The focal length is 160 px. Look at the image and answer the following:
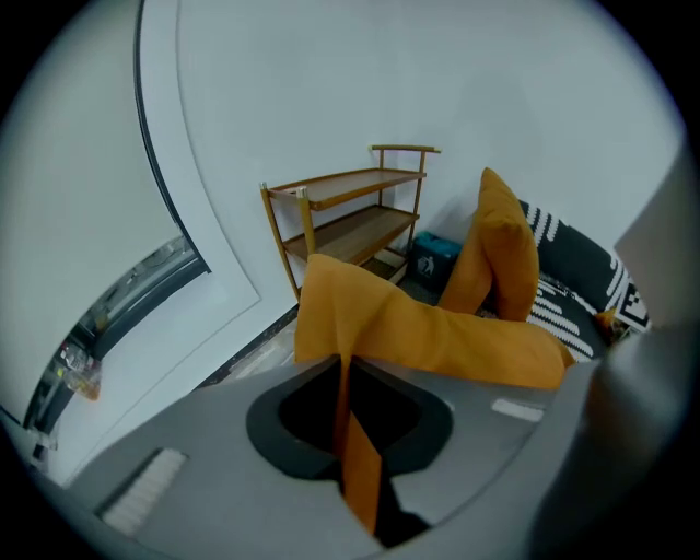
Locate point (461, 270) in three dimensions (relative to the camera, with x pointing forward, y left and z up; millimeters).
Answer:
(400, -302, 23)

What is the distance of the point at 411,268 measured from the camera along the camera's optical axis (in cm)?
105.5

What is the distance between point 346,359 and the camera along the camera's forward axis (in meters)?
0.10

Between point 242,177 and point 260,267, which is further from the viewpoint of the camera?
point 260,267

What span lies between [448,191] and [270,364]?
133.3 centimetres

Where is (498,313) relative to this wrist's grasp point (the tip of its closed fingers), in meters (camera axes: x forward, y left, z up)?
(0.321, -0.479, -0.060)

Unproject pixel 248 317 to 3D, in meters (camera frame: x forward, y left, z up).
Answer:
(0.650, 0.444, -0.170)

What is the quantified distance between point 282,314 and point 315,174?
26.91 inches

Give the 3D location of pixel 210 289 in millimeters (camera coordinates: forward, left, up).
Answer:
(511, 522, -39)

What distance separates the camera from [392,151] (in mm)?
791

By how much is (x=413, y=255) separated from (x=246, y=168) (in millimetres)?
954

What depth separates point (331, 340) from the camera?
111 millimetres

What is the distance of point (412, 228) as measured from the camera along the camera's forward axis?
89.1 centimetres

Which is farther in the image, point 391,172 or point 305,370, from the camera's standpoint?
point 391,172

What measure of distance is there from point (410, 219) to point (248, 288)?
2.722 ft

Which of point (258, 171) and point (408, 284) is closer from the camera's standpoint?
point (258, 171)

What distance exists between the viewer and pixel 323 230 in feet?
2.41

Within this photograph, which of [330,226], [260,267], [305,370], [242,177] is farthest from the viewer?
[330,226]

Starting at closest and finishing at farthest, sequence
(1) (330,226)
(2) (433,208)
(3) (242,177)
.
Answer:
(3) (242,177), (1) (330,226), (2) (433,208)

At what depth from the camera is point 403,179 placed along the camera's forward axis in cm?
55.2

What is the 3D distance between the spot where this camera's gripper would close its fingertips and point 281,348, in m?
0.82

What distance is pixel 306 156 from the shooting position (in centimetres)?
54.5

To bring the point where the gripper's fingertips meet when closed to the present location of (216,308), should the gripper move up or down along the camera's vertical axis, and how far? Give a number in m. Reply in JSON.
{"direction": "down", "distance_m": 0.058}

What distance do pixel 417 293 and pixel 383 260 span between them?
0.35 m

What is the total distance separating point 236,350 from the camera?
657 millimetres

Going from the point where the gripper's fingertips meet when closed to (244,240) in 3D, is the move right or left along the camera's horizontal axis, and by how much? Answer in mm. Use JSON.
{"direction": "left", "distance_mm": 376}

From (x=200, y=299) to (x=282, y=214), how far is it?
1.473 feet
